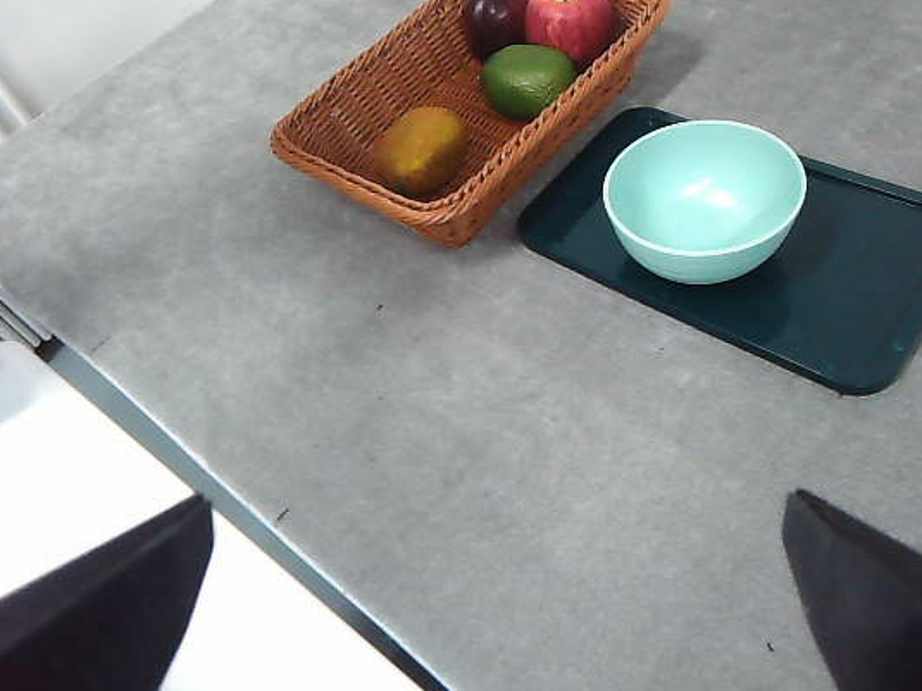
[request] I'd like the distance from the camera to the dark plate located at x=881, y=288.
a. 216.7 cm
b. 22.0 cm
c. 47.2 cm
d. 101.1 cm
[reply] c
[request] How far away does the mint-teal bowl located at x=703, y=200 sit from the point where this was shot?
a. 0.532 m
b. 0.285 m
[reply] a
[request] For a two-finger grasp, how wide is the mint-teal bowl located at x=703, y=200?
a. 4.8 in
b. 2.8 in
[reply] a
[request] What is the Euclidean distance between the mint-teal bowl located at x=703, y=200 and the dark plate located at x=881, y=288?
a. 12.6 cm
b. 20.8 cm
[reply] a
